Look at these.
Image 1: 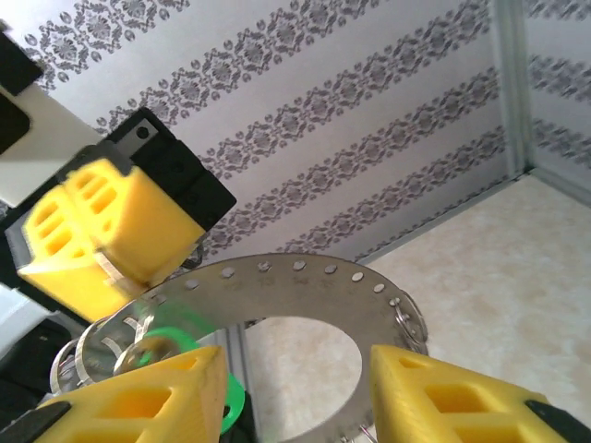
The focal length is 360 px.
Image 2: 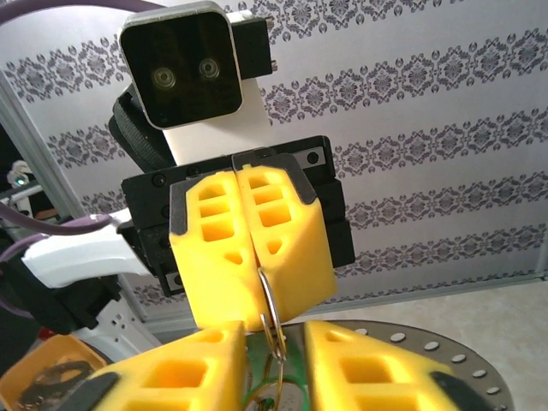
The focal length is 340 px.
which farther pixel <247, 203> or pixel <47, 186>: Pixel <47, 186>.
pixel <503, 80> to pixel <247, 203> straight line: 65.5 cm.
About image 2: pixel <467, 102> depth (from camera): 59.9 cm.
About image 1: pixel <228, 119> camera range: 62.8 cm.
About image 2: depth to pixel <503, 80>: 57.8 cm.
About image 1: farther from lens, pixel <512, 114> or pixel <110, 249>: Pixel <512, 114>.
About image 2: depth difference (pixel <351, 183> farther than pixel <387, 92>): 9.5 cm.
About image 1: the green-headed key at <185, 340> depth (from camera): 10.1 cm.
